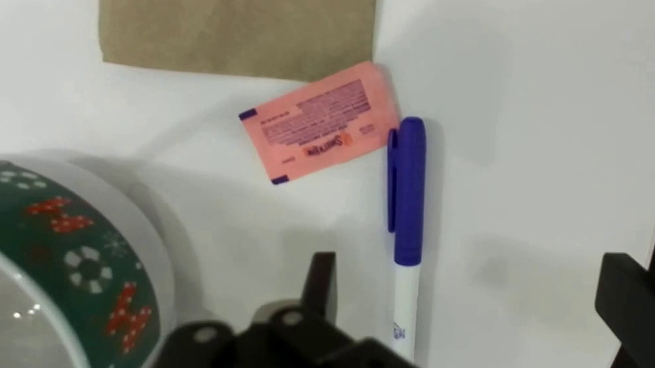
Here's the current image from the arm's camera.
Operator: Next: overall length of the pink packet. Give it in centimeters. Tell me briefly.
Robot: 6.1cm or so.
